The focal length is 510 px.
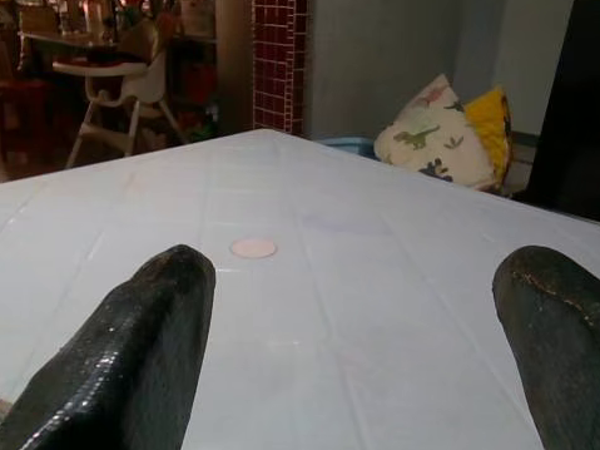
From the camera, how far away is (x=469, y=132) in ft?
4.137

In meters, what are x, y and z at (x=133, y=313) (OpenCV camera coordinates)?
(-0.023, 0.013, 0.071)

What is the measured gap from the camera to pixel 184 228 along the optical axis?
0.580 meters

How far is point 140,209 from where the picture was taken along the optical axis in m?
0.628

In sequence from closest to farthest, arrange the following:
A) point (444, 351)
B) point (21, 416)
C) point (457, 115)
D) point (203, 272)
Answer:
1. point (21, 416)
2. point (203, 272)
3. point (444, 351)
4. point (457, 115)

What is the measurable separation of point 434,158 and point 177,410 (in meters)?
1.256

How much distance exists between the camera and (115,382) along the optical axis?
60 mm

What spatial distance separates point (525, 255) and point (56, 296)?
1.403ft

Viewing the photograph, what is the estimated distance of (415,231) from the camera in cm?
60.9

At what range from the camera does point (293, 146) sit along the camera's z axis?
941 mm

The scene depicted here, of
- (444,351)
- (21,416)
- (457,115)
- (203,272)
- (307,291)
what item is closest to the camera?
(21,416)

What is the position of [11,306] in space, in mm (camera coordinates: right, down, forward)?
(-237, 67, 421)

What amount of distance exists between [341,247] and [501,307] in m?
0.456

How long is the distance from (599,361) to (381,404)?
0.942 ft

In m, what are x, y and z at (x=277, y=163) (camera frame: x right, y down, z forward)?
(-0.038, -0.102, 0.860)

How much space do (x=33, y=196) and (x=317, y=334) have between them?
457 mm

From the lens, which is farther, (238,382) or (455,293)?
(455,293)

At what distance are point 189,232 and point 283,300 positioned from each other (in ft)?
0.567

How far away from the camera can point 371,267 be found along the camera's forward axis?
51.5 centimetres

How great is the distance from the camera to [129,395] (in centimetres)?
6.1

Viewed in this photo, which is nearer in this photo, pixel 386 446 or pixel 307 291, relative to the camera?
pixel 386 446

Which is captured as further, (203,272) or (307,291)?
(307,291)

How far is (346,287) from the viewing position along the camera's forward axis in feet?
1.556
